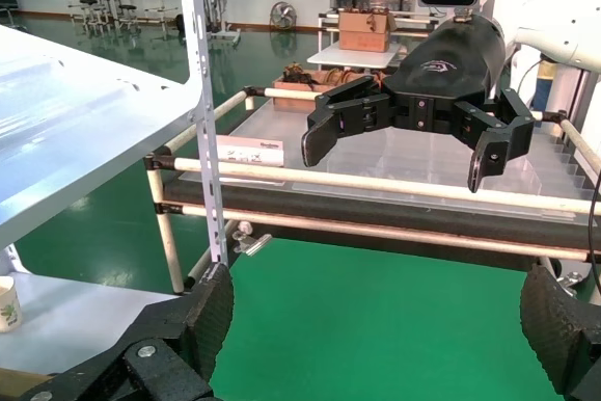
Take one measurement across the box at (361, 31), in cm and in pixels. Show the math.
Real size ≈ 34.0 cm
Opposite edges: (339, 31), (390, 32)
Size in the image = √((390 - 339)² + (32 - 31)²) = 51 px
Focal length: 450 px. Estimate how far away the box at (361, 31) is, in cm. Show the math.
Distance from the camera = focal length × real size / size in the image = 450 × 34.0 / 51 = 300.0 cm
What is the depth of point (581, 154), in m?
1.282
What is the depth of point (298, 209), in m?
1.033
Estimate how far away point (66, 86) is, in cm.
59.1
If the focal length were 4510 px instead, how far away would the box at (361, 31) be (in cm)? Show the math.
Distance from the camera = focal length × real size / size in the image = 4510 × 34.0 / 51 = 3006.7 cm
